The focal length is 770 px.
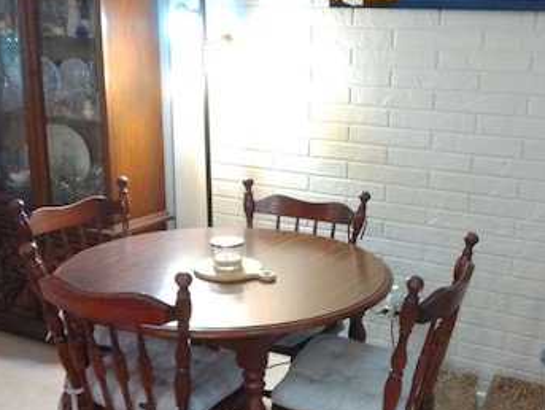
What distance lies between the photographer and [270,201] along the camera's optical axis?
9.36 feet

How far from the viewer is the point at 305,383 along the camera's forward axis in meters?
2.08

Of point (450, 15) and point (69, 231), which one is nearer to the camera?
point (450, 15)

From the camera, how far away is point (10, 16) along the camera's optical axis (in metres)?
3.36

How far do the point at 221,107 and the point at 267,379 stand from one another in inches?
45.0

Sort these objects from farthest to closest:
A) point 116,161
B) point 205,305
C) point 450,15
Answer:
point 116,161, point 450,15, point 205,305

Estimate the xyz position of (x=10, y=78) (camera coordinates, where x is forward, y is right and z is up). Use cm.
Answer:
(346, -114, 55)

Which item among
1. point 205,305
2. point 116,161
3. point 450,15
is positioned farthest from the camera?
point 116,161

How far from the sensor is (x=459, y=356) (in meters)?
2.94

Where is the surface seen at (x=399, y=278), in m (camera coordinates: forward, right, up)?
(2.99, 0.50, -0.29)

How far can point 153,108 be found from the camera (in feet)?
10.9

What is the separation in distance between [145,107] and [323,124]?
0.79m

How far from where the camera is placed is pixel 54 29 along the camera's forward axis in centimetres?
324

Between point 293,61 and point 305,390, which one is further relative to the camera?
point 293,61

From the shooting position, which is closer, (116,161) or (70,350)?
(70,350)

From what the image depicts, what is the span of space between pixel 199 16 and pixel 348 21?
60cm

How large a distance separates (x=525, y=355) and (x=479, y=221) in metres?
0.54

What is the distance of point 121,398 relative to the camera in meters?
2.01

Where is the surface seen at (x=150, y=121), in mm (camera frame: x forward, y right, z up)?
(3328, -518, 354)

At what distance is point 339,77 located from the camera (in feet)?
9.69

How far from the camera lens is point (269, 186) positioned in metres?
3.21

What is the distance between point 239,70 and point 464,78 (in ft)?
3.11

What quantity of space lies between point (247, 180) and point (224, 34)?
62cm
